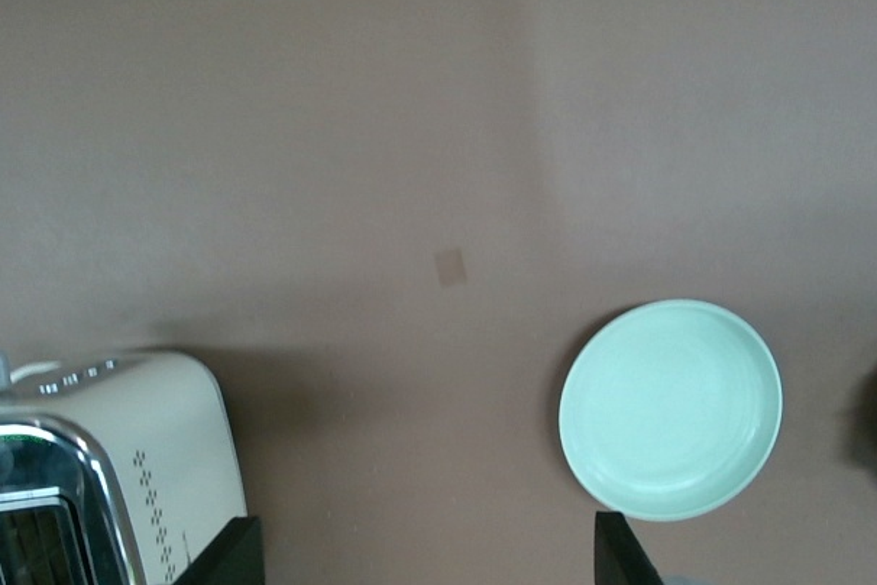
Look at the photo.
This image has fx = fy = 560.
Input: Is a small leftward camera yaw a good way to centre the toaster?
Output: yes
Input: After exchanging the two side halves of this picture, would the right half contain the toaster?
Output: yes
